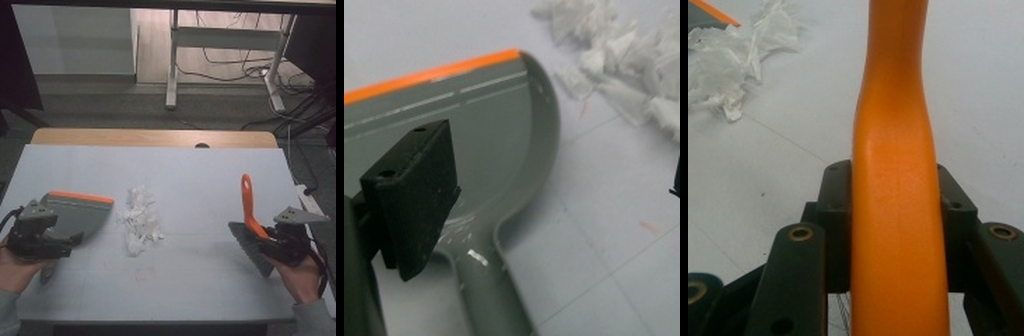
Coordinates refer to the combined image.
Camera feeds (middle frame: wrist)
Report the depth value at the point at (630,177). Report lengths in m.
approximately 0.209 m

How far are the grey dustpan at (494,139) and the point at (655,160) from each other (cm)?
approximately 12.0 cm

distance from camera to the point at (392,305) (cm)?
approximately 17.9 cm

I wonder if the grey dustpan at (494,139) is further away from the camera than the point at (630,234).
yes

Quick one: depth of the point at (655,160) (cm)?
approximately 21.4 cm

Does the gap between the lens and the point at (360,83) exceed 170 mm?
yes

